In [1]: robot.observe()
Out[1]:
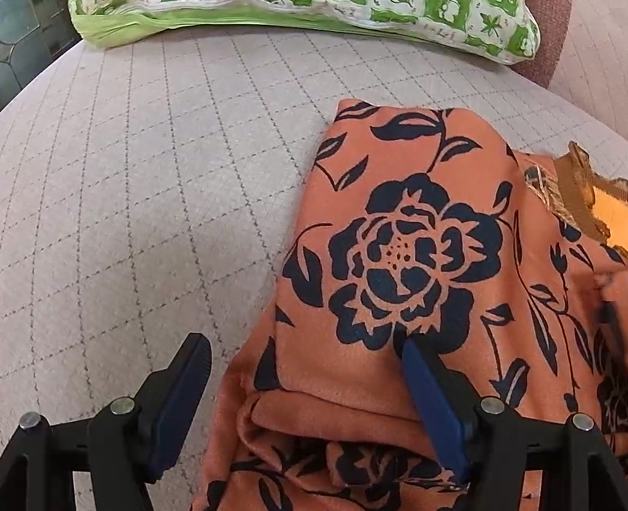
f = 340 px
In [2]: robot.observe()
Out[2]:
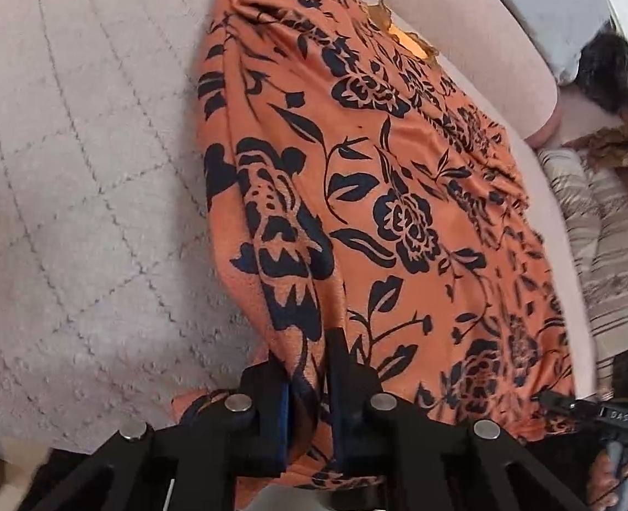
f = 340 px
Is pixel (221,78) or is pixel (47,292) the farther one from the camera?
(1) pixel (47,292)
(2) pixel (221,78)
2
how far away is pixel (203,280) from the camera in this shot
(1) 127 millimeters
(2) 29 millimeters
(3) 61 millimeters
1
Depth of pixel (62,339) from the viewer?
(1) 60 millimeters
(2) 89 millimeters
2
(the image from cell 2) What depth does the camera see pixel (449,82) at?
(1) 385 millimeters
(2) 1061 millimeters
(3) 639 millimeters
1
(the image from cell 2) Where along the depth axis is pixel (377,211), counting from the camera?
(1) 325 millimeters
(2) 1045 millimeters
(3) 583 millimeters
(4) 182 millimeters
4
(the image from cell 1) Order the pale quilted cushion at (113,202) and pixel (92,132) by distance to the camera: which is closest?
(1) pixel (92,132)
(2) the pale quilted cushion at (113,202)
2
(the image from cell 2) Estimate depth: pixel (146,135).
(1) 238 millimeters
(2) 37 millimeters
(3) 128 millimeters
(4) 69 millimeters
3
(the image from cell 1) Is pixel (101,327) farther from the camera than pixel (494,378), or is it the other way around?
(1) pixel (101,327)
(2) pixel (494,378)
1
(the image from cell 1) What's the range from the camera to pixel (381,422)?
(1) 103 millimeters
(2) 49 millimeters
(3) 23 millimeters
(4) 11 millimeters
1
